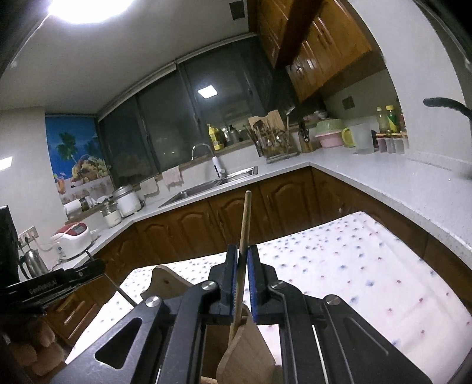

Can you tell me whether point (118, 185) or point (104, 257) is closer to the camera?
Point (104, 257)

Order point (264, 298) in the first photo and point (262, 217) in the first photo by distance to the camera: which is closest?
Point (264, 298) in the first photo

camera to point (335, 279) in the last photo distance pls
26.8 centimeters

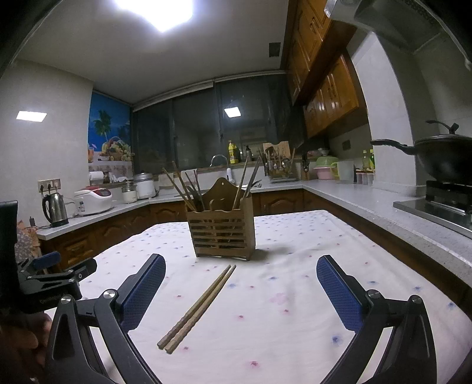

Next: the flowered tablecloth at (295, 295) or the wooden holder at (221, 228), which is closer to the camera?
The flowered tablecloth

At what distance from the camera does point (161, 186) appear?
215.8 centimeters

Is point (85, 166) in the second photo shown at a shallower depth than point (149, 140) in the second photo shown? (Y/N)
Y

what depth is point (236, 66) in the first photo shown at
154.0 centimeters

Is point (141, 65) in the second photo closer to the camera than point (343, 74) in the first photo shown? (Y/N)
N

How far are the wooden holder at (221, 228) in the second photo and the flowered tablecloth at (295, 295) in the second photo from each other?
21.9 centimeters

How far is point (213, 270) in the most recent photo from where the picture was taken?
35.6 centimeters

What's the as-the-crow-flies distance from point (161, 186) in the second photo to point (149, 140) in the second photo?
76.6 centimeters

